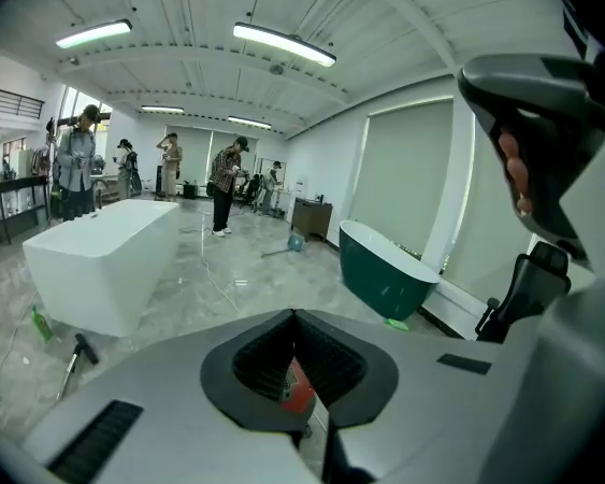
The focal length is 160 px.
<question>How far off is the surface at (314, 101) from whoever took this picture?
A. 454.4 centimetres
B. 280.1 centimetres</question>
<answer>B</answer>
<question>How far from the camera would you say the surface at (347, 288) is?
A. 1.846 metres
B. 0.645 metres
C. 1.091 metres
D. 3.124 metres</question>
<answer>A</answer>
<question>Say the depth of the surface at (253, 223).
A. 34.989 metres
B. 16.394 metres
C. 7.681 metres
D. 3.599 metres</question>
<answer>D</answer>
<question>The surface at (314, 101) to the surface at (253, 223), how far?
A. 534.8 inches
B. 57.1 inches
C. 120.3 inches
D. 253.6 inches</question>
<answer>C</answer>
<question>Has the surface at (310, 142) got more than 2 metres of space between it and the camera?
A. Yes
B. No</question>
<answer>A</answer>
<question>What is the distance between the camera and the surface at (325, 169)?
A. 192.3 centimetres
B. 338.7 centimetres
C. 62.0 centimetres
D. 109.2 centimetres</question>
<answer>B</answer>
